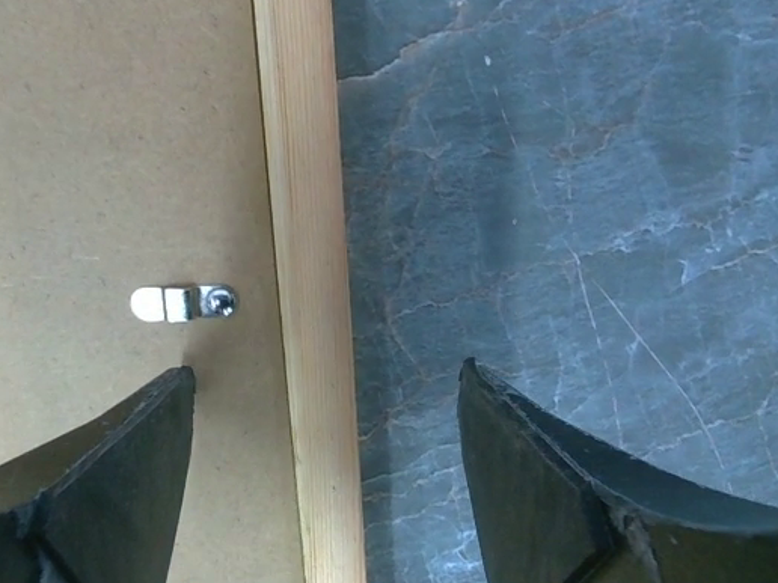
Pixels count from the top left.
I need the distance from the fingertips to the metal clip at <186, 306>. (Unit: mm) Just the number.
38

